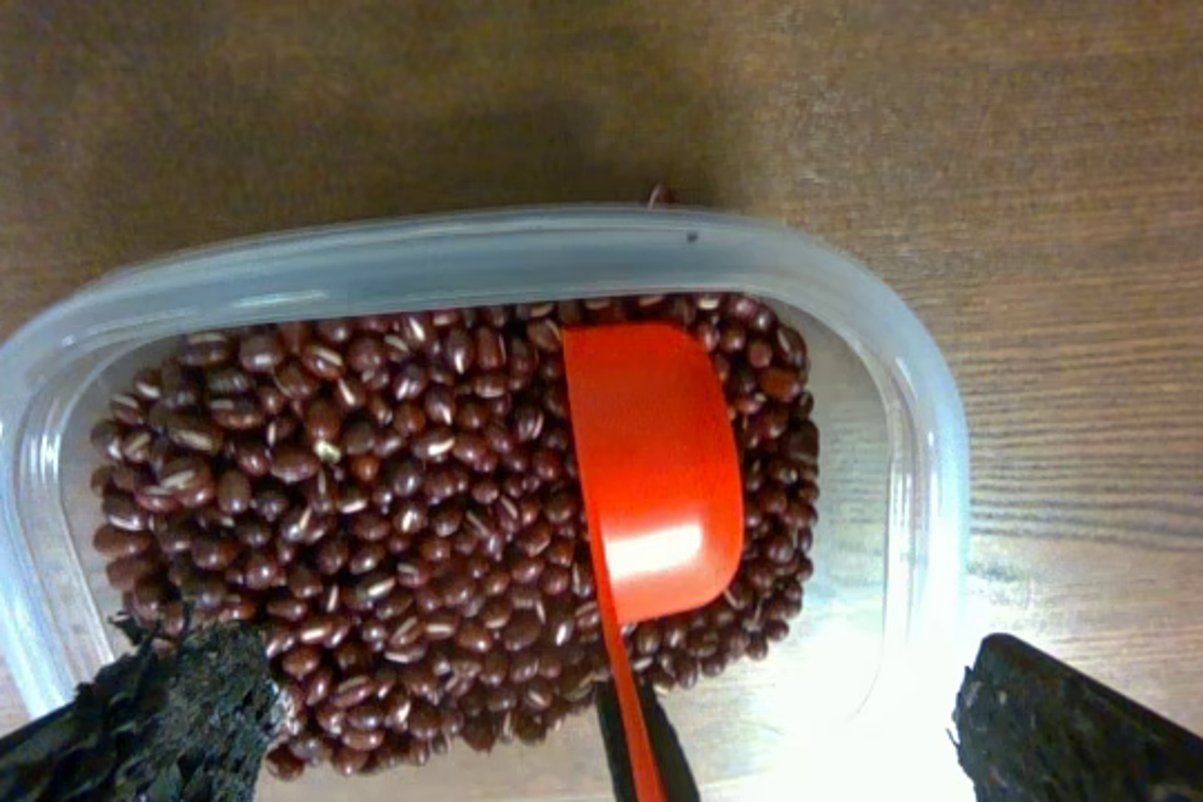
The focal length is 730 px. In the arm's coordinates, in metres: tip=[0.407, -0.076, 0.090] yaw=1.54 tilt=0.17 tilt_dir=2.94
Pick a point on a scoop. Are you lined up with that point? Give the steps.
Scoop: at (660, 471)
Going straight down, the gripper lands at: (621, 547)
Gap right in the image ≈ 0.007 m
Gap up in the image ≈ 0.013 m
Image right, in the arm's axes = (cos(yaw), sin(yaw)) = (cos(1.54), sin(1.54)) = (0.031, 1.000)
Image up, in the arm's axes = (-sin(yaw), cos(yaw)) = (-1.000, 0.031)
Move = gap right × image right + gap up × image up = 0.007 × (0.031, 1.000) + 0.013 × (-1.000, 0.031) = (-0.013, 0.007) m
Target = tip + move = (0.407, -0.076) + (-0.013, 0.007) = (0.394, -0.069) m
Length of the move = √((-0.013)² + 0.007²) = 0.015 m
Lined up (within 0.02 m)? 0.015 < 0.02, so yes
